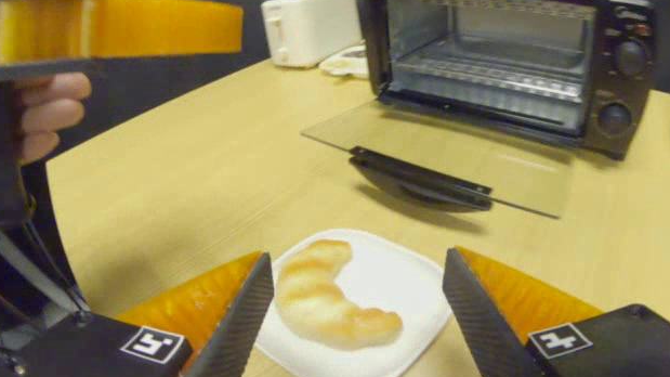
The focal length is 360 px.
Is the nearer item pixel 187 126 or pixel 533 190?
pixel 533 190

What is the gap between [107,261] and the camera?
11.92 inches

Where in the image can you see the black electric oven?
[513, 51]

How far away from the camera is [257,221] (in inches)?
13.22

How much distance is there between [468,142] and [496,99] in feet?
0.268

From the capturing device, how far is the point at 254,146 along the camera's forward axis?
0.446 m

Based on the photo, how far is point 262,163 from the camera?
0.416 m

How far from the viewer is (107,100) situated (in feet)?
2.772

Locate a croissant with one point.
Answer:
(330, 304)

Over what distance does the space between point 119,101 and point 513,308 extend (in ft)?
3.651

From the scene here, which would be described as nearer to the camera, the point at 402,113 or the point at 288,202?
the point at 288,202

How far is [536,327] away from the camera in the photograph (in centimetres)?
8.6

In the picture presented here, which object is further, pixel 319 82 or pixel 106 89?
pixel 106 89

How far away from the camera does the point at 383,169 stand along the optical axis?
31.1 centimetres

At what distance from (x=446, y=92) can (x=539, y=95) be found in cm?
12.9

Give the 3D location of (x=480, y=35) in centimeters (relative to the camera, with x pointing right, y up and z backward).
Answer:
(24.6, 28.3, -48.9)

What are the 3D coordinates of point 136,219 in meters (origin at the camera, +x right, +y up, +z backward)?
(-0.227, -0.051, -0.354)

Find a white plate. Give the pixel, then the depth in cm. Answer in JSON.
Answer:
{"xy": [394, 277], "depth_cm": 24.8}

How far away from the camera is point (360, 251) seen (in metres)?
0.274

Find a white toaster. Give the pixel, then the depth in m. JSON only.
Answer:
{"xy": [307, 28], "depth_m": 0.585}

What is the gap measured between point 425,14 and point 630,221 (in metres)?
0.426
